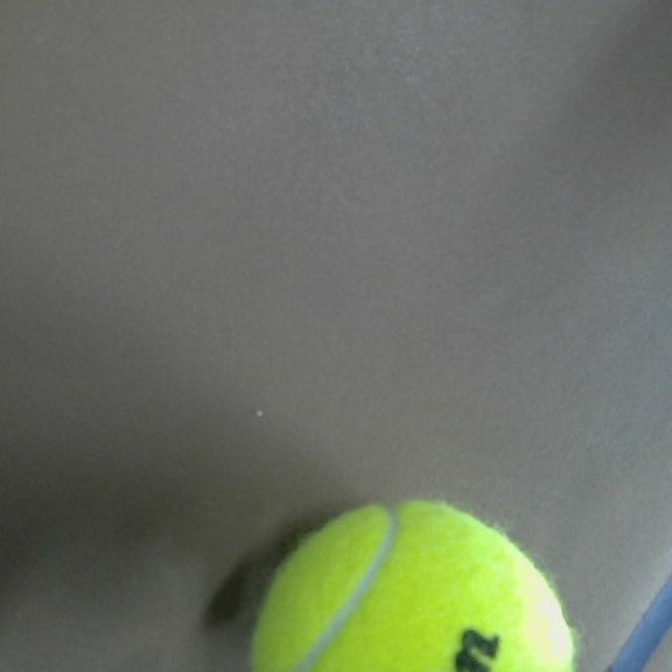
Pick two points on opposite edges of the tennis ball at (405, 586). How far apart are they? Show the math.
Physical size ≈ 5.7 cm
Edge pixels: (272, 586), (549, 586)
Size in pixels = 549 - 272 = 277 px
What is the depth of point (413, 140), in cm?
16.4
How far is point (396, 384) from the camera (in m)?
0.17
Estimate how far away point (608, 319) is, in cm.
17.9
